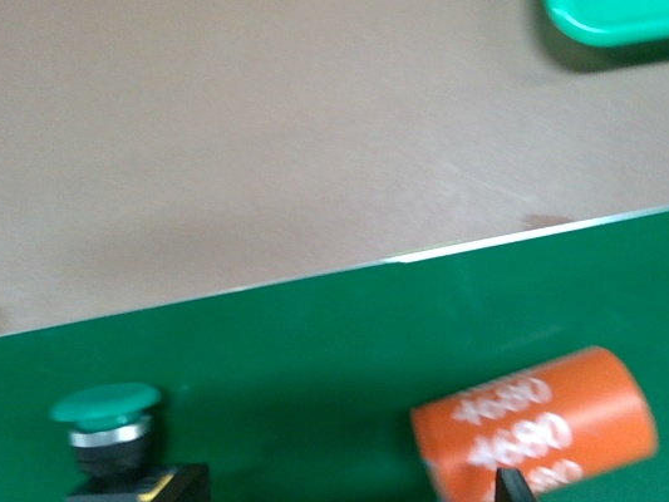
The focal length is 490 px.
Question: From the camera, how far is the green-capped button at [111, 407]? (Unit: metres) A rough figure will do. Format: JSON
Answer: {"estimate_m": 0.21}

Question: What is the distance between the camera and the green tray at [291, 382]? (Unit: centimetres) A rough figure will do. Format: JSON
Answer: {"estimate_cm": 21}

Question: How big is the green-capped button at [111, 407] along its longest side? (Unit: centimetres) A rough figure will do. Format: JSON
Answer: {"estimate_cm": 5}

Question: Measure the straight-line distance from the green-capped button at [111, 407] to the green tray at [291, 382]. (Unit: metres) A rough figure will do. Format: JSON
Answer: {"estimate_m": 0.08}

